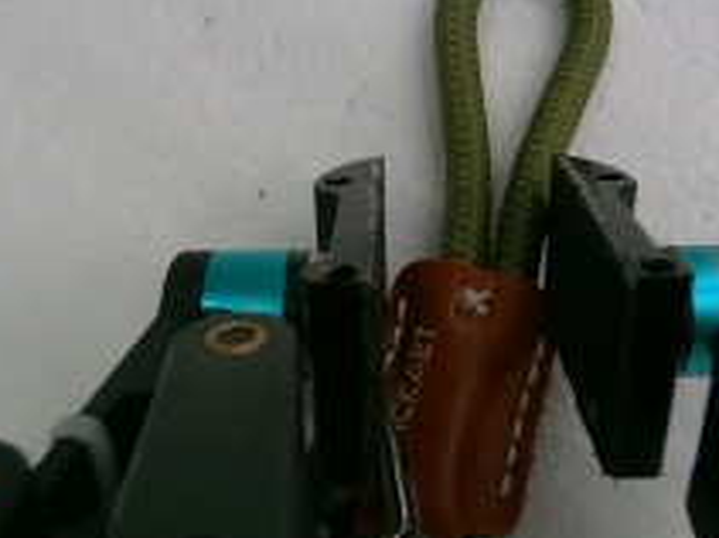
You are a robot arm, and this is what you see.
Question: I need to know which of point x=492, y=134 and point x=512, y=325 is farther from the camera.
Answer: point x=492, y=134

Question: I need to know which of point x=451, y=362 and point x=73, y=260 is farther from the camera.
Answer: point x=73, y=260

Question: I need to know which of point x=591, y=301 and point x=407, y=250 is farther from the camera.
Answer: point x=407, y=250

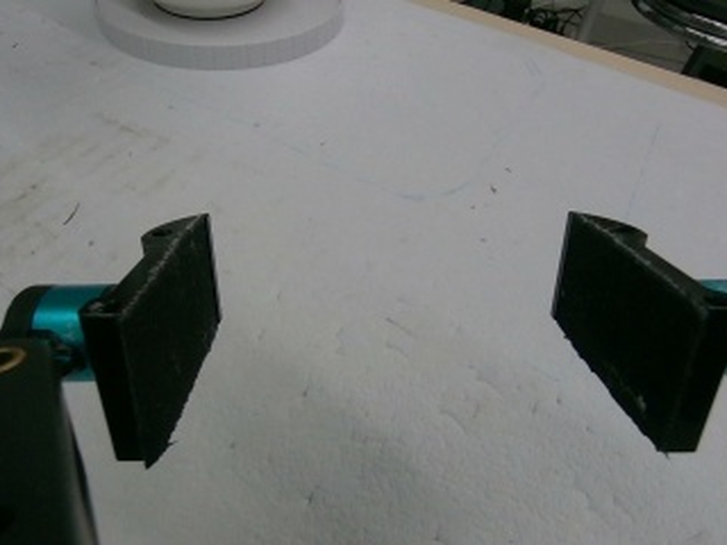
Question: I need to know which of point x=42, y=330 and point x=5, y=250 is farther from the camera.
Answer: point x=5, y=250

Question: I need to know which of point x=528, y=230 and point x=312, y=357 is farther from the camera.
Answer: point x=528, y=230

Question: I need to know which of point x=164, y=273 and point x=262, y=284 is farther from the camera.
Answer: point x=262, y=284

